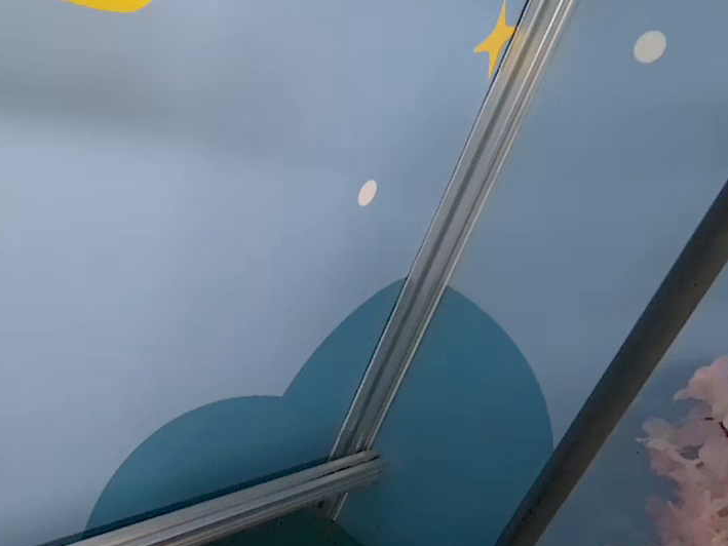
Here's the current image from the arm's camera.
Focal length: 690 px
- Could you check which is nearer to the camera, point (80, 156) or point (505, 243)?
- Point (80, 156).
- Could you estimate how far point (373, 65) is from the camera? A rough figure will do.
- 66 centimetres.
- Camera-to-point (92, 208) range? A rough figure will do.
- 48 centimetres.
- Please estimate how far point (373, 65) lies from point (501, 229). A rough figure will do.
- 27 centimetres.
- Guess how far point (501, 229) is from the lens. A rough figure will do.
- 85 centimetres.
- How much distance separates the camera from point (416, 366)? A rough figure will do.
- 90 centimetres.
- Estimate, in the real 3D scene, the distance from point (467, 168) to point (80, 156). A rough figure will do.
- 49 centimetres.
